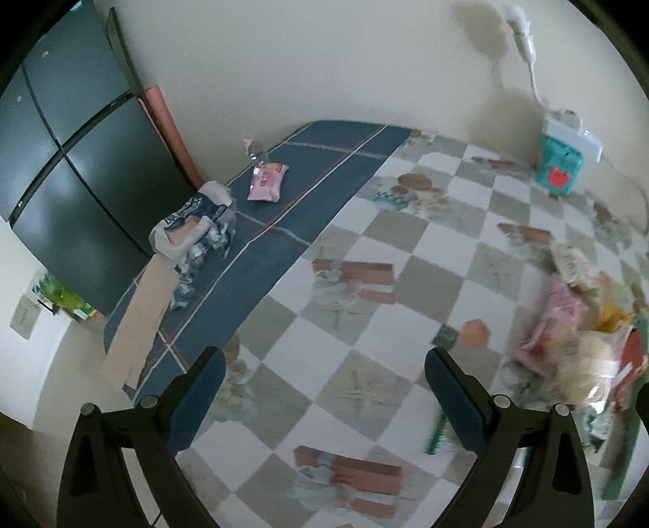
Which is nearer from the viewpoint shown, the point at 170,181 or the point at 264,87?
the point at 264,87

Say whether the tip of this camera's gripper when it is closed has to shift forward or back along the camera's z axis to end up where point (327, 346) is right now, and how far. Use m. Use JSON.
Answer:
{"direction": "forward", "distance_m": 0.102}

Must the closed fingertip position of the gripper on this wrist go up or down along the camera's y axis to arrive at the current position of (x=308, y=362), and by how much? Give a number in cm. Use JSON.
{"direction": "down", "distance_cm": 4.4}

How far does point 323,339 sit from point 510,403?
0.190 meters

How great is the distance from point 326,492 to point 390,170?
426 millimetres

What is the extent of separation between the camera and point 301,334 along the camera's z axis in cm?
24.6

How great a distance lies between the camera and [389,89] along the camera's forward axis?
401 millimetres

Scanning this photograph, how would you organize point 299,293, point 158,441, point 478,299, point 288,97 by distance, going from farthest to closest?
point 288,97 > point 299,293 > point 478,299 > point 158,441

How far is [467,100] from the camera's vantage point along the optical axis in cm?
32.0

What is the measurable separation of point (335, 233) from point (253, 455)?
27.0 cm

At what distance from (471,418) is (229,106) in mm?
999

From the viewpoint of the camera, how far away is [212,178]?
1.199 m

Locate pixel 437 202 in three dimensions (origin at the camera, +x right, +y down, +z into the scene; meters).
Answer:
(0.156, -0.104, 0.306)

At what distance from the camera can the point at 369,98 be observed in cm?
44.4

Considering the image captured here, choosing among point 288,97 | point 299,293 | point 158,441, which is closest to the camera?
point 158,441

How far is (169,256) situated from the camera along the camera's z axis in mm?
323

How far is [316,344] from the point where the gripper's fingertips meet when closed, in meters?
0.110

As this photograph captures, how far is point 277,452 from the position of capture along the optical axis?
0.182m

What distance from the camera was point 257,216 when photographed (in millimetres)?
372

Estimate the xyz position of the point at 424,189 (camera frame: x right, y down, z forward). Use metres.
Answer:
(0.146, -0.130, 0.326)

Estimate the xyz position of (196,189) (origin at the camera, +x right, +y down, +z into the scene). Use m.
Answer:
(-0.738, -0.520, 1.259)

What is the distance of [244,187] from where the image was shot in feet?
1.440

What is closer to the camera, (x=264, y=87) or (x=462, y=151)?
(x=462, y=151)

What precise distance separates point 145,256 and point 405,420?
4.461 ft

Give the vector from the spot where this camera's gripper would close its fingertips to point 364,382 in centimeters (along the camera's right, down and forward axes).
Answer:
(3.7, 5.7, 7.5)

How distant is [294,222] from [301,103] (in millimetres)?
450

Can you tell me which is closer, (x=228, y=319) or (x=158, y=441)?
(x=158, y=441)
